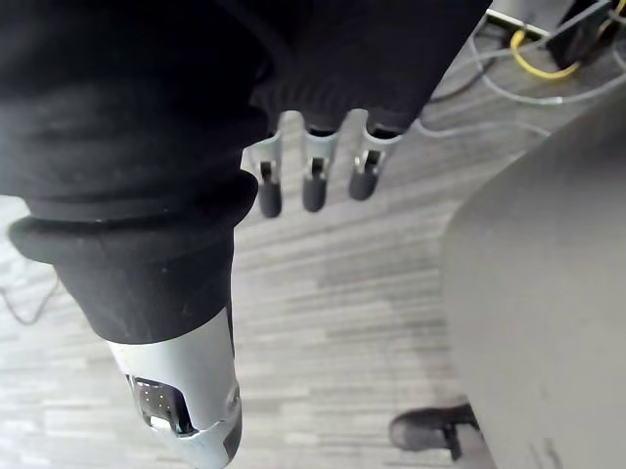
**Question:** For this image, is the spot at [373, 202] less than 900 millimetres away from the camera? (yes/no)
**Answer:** yes

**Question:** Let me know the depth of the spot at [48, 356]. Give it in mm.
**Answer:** I'd say 951 millimetres.

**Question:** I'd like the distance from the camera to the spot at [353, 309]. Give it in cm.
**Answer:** Depth: 62.3 centimetres.

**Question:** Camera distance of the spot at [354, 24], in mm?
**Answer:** It's about 62 millimetres away.

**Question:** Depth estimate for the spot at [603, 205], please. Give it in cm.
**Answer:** 10.8 centimetres from the camera.

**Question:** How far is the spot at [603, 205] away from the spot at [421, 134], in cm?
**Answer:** approx 53.3 centimetres

